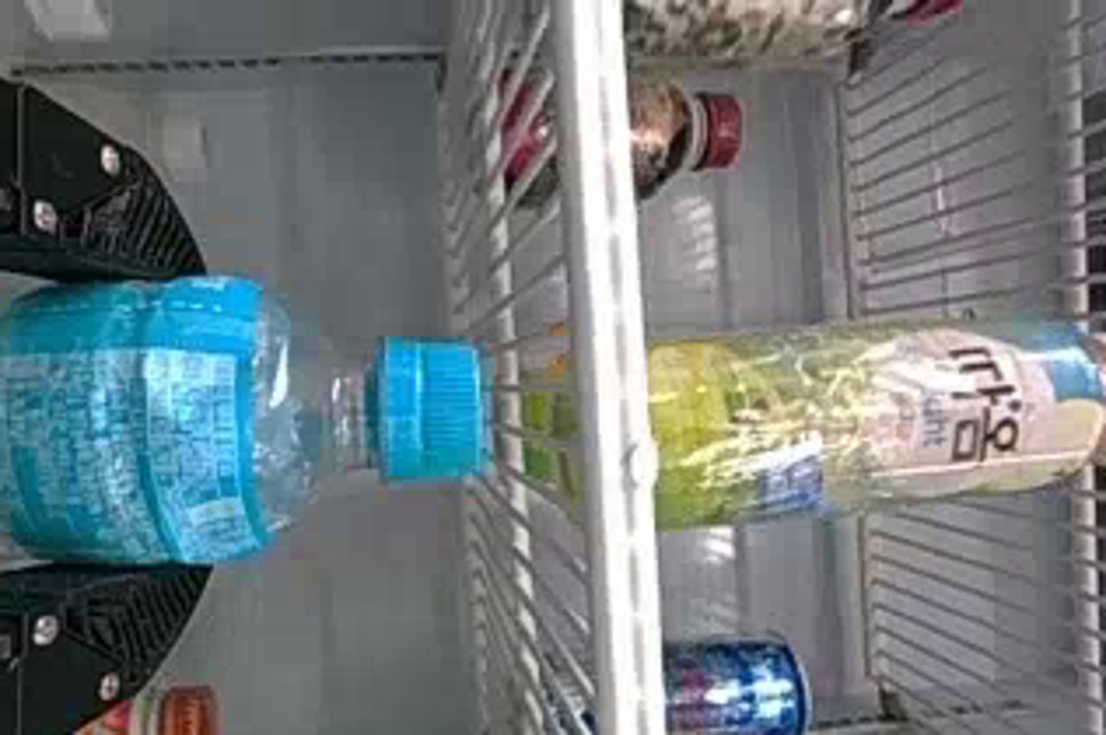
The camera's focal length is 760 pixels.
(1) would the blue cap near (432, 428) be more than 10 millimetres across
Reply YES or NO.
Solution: YES
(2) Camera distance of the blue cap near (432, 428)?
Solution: ~176 millimetres
